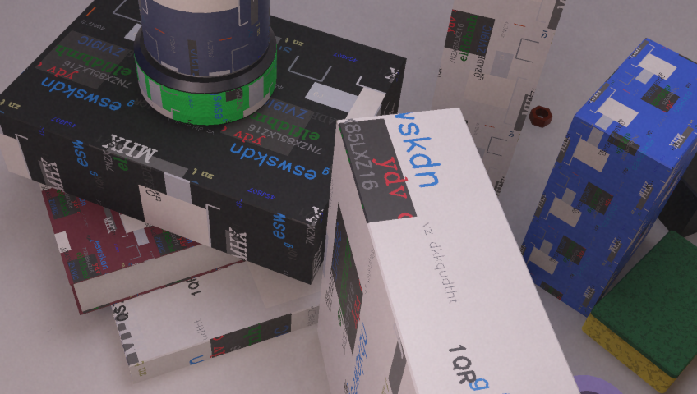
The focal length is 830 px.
What's the depth of the spot at pixel [319, 258] in this frame? Answer in cm.

49.6

does the nut seen at [542, 113] sit further than 90 centimeters away from the lens
Answer yes or no.

no

What distance is the spot at pixel [175, 80] from the camera at? Answer in cm.

47.1

Estimate how far from the lens the box seen at [191, 169] is. Answer in cm.

47.4

How far from the nut seen at [542, 113] is the box seen at [191, 169]? Answer in cm.

33.6

What depth does the camera see the sponge seen at [652, 313] at? Answer in cm.

54.2

